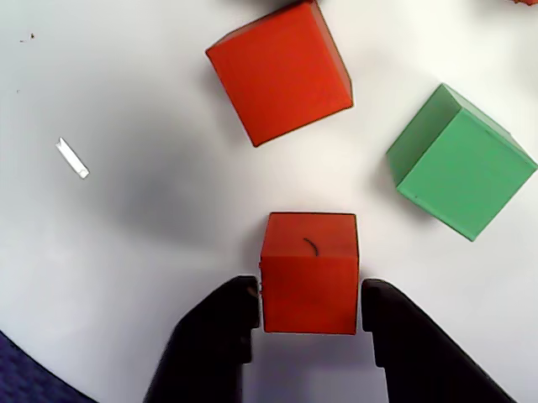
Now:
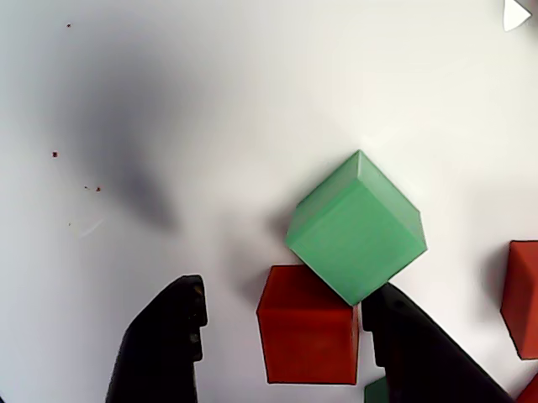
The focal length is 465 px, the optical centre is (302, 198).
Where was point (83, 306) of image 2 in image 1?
[54, 181]
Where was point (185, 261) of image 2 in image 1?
[132, 48]
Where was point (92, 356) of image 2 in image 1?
[82, 251]
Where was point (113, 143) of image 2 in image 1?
out of view
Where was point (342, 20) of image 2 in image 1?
out of view
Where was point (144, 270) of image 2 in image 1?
[97, 88]
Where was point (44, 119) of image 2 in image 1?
out of view
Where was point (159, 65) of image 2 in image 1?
out of view
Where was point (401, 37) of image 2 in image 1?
out of view
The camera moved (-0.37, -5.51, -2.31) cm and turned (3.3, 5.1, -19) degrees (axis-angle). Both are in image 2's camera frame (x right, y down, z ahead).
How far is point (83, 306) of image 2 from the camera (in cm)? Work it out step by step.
Match in image 1: (54, 181)
Lens distortion: too large to triangulate
Depth by eye ≈ 12.5 cm
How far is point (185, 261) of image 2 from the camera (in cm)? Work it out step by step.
Match in image 1: (132, 48)
Lens distortion: too large to triangulate
Depth by eye ≈ 11.2 cm
